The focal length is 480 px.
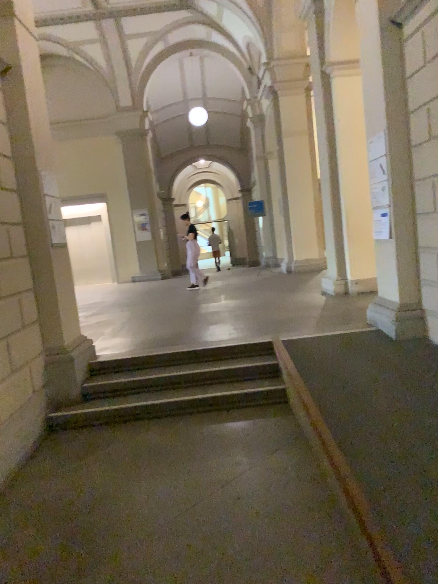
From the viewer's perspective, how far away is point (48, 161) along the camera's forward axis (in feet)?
14.7

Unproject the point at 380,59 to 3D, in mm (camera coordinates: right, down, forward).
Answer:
(1376, -1973, 4137)

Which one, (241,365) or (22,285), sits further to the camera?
(241,365)

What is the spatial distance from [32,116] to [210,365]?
278 centimetres

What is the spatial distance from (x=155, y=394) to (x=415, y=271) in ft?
8.30

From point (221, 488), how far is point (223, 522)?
0.34 metres

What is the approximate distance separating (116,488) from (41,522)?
0.46m

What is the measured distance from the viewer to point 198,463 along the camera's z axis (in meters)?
3.20

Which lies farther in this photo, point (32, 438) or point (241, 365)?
point (241, 365)

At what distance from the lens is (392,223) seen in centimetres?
434

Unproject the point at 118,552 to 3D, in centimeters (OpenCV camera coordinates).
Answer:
(-49, 128, 237)

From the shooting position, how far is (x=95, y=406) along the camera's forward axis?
425cm

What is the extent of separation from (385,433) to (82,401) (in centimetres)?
272

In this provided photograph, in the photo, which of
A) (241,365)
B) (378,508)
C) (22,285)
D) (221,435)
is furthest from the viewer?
(241,365)

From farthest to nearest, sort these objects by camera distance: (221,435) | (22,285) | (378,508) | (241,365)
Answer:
1. (241,365)
2. (22,285)
3. (221,435)
4. (378,508)

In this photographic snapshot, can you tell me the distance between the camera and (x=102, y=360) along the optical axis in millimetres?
4824

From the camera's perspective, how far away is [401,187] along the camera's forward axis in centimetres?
425

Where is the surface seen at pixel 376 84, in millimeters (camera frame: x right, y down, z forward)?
(1387, -1825, 4293)

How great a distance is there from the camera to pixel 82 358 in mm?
4645

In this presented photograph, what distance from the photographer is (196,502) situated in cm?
273

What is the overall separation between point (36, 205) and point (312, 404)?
281 cm

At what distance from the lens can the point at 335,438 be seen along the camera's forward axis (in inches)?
111

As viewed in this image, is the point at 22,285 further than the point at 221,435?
Yes
